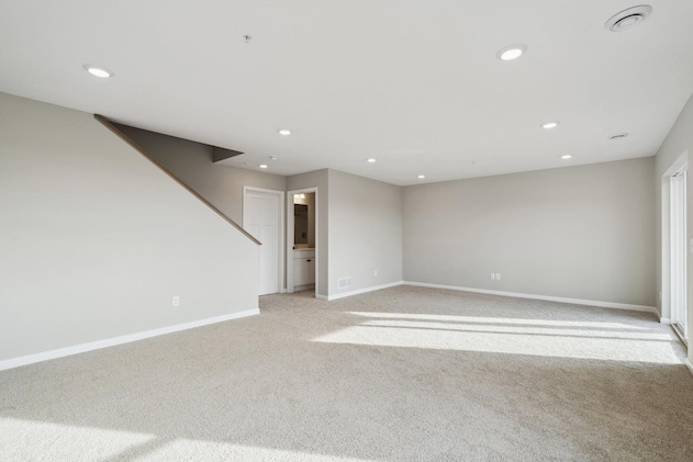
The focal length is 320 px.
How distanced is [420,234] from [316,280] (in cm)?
287

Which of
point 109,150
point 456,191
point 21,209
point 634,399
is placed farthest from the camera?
point 456,191

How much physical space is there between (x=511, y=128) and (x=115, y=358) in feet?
15.9

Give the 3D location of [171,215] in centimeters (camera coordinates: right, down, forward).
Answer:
(-216, -19, 392)

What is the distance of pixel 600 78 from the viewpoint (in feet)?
8.33

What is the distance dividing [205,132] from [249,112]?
0.95 meters

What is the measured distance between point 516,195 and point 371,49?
5.09m

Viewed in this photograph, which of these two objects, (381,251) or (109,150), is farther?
(381,251)

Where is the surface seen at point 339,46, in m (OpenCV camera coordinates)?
(-0.04, -1.23, 2.12)

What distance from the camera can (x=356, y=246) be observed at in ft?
21.0

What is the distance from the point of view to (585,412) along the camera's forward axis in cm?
214

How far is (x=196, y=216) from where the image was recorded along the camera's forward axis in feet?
13.7

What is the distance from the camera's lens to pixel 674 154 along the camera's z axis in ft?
11.8

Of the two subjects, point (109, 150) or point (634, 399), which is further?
point (109, 150)

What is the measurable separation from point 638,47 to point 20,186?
197 inches

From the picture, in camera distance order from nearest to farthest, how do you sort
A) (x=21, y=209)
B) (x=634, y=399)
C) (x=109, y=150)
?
(x=634, y=399) → (x=21, y=209) → (x=109, y=150)

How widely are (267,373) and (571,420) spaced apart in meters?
2.21

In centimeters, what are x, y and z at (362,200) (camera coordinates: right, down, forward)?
(34, -64, 660)

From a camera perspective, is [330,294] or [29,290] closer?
[29,290]

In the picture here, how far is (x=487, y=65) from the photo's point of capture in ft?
7.72

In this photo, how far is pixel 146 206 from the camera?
369 cm

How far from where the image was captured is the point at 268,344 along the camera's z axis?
11.4 feet

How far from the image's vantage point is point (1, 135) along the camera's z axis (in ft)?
9.15
